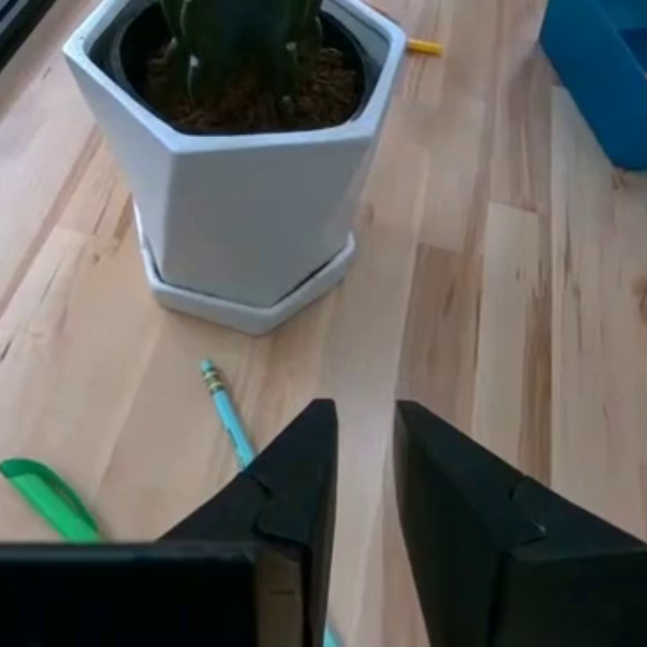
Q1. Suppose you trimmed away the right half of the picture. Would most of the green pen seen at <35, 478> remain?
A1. yes

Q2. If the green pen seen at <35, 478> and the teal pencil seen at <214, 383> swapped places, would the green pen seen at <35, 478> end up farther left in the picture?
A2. no

